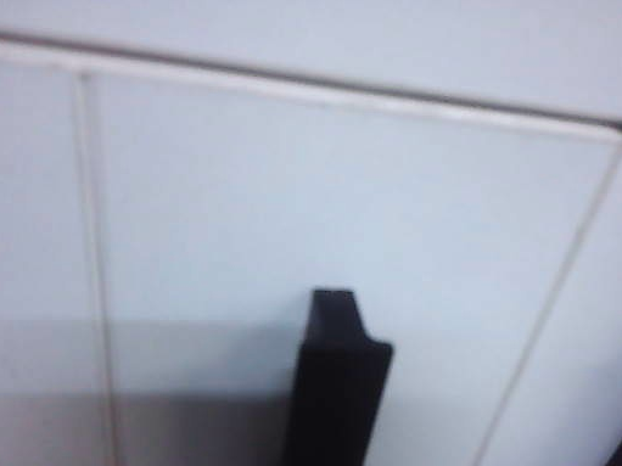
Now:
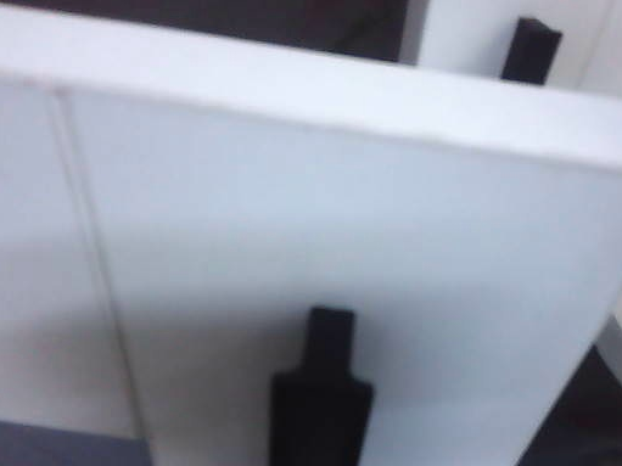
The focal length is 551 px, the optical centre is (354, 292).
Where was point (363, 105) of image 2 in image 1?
moved
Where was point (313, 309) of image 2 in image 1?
moved
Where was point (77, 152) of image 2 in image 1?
moved
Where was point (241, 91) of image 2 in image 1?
moved
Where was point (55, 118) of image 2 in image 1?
moved
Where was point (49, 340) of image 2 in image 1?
moved
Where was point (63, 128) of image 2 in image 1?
moved
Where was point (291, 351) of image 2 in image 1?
moved
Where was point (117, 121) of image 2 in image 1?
moved
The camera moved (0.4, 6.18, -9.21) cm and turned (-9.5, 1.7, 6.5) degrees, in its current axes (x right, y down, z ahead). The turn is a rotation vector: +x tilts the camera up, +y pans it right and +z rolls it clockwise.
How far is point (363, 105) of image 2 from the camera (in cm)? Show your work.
Match in image 1: it moved, so can't triangulate
Depth by eye ~ 6.3 cm
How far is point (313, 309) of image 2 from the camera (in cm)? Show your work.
Match in image 1: it moved, so can't triangulate
Depth by eye ~ 7.7 cm
